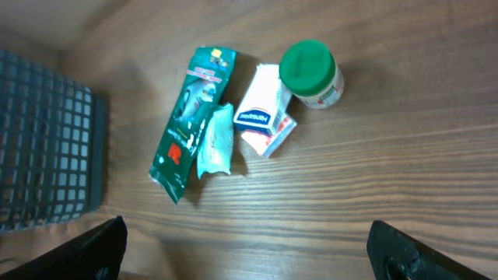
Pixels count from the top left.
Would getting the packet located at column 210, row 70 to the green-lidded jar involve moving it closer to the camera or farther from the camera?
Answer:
closer
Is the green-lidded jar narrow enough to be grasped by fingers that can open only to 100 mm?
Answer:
Yes
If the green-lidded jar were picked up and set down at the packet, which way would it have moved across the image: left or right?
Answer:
left
